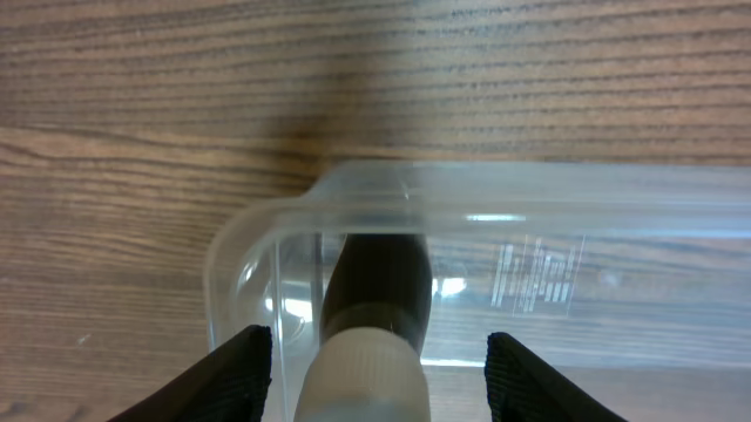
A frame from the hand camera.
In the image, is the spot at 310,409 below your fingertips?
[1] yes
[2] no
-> 1
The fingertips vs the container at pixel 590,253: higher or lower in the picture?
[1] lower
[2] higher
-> 1
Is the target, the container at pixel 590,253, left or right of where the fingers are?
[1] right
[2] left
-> 1
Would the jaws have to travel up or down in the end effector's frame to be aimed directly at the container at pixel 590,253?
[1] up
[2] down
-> 2
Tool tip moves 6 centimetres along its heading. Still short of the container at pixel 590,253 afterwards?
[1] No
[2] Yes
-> 2
